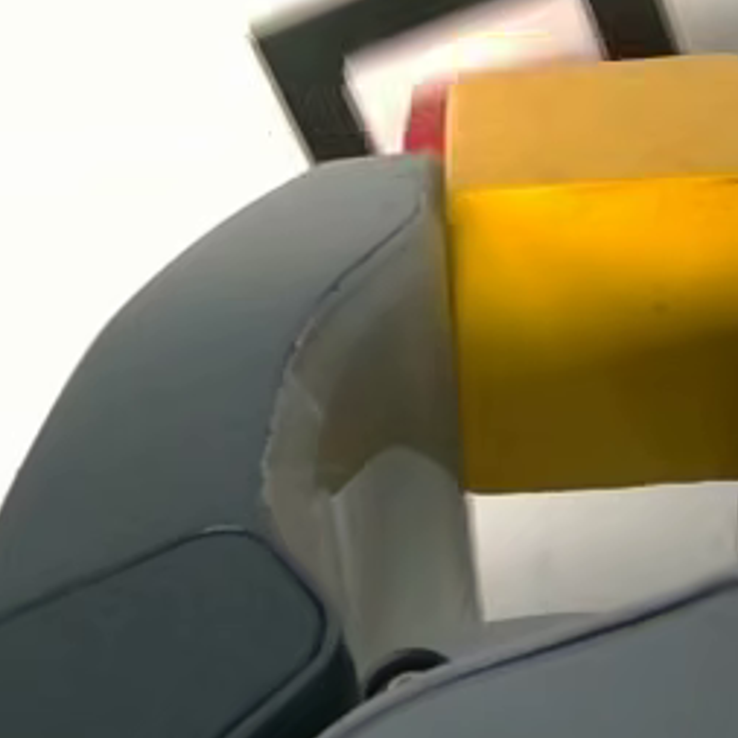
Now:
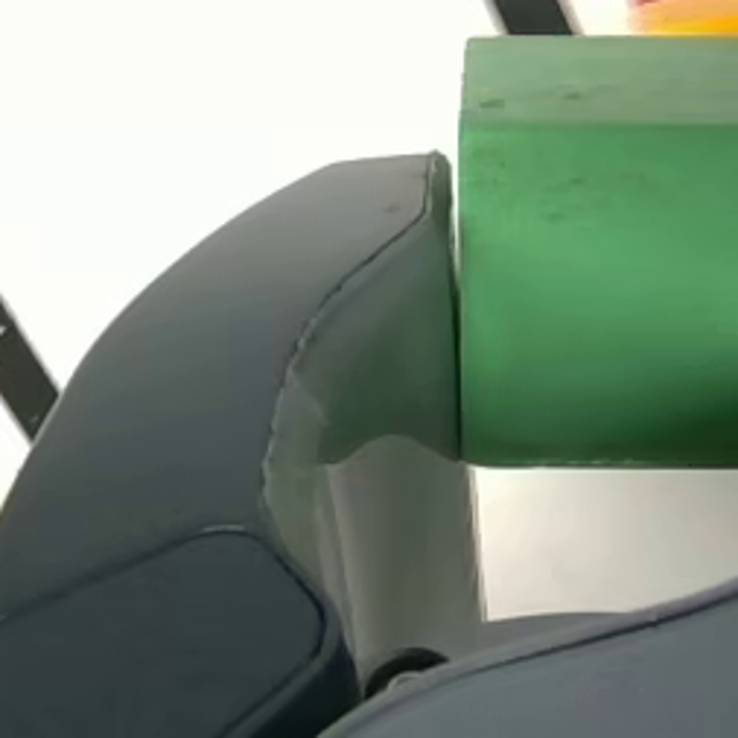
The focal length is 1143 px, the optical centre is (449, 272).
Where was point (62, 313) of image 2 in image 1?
out of view
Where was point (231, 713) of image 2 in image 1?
on the gripper
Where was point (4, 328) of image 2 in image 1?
out of view
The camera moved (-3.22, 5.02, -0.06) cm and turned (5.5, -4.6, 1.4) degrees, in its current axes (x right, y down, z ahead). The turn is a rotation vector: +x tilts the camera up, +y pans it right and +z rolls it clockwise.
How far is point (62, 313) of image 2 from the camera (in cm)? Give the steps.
Match in image 1: out of view, so can't triangulate
Estimated depth: about 34.2 cm
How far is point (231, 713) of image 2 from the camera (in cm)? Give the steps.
Match in image 1: it moves with the camera, so can't triangulate
Estimated depth: about 6.5 cm
